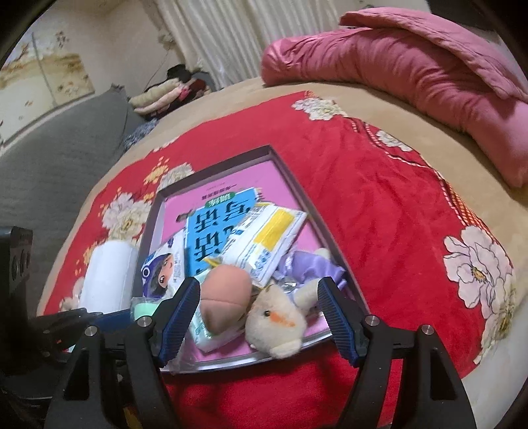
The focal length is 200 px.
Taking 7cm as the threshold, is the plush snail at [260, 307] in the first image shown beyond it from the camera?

yes

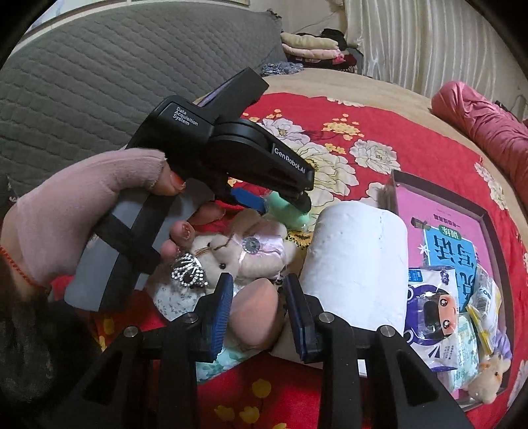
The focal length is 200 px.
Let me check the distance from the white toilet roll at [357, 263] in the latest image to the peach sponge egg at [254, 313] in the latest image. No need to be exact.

approx. 7cm

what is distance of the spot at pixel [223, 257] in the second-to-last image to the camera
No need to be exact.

approx. 19cm

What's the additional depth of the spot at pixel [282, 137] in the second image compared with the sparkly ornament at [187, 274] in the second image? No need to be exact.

approx. 26cm

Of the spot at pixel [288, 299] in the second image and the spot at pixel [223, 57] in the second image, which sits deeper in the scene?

the spot at pixel [223, 57] in the second image

